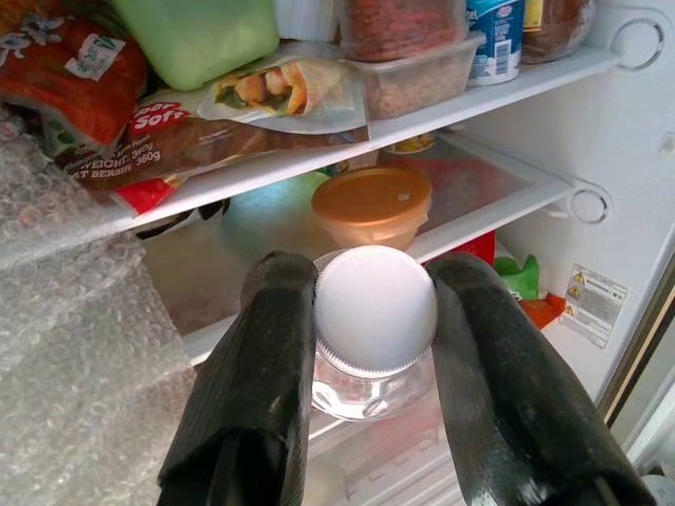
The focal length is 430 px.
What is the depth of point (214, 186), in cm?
29.4
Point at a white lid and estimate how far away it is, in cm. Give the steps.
Pixel: (375, 295)
Edge pixels: (375, 246), (375, 376)
Size in the image = 376 − 246 = 130 px
Actual size ≈ 2.8 cm
Depth = focal length × actual size / size in the image = 430 × 2.8 / 130 = 9.3 cm
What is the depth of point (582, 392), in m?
0.061
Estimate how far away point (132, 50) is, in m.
0.303
